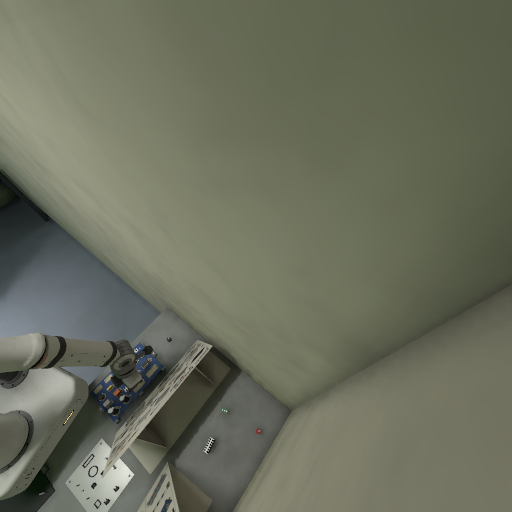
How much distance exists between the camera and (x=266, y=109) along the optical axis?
0.390ft

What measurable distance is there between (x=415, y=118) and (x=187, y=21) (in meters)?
0.11

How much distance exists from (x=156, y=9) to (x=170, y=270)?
47.0 centimetres

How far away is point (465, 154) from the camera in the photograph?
0.273ft

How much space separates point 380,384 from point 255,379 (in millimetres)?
922

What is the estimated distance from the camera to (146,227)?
0.42 meters

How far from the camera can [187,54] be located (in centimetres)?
12.5

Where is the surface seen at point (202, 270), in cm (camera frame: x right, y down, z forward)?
(-8.1, 2.2, 38.3)

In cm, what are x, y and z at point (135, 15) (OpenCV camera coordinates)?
(-6.1, -12.2, 12.9)

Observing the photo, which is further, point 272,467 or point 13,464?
point 13,464

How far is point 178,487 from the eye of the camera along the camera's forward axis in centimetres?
84.0

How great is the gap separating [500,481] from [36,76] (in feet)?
1.41

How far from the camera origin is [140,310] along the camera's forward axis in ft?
6.91

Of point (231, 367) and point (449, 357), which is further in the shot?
point (231, 367)

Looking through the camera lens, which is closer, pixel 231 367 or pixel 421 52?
pixel 421 52

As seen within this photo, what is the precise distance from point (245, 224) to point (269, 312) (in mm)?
154

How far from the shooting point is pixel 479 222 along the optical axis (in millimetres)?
95

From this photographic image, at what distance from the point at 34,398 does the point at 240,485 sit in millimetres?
748

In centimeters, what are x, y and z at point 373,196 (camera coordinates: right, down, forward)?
(5.4, -2.7, 11.5)

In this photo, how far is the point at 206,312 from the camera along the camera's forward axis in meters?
0.63

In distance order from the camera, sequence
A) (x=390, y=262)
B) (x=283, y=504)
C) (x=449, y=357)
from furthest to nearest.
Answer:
(x=283, y=504) > (x=390, y=262) > (x=449, y=357)

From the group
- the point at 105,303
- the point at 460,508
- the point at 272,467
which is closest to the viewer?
the point at 460,508

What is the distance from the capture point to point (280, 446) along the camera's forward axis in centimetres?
59.8
